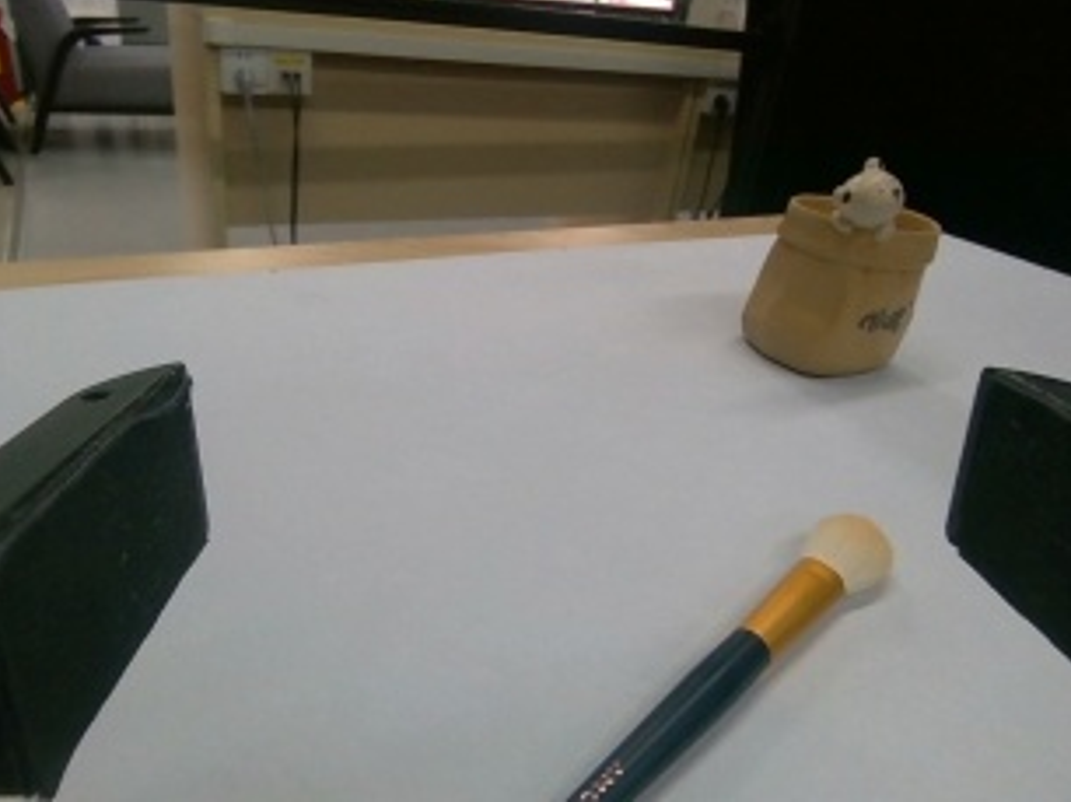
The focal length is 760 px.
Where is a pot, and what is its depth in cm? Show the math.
Position in the image: (834, 285)
Edges: (802, 372), (888, 172)
Apparent size = sqrt((888 - 802)^2 + (372 - 172)^2) = 218 px
True size ≈ 10.1 cm
Depth = focal length * true size / apparent size = 760 * 10.1 / 218 = 35.2 cm
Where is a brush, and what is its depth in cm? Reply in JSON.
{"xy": [733, 660], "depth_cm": 19.7}
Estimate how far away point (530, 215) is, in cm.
193.4
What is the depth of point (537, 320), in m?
0.42
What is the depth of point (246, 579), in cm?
22.2
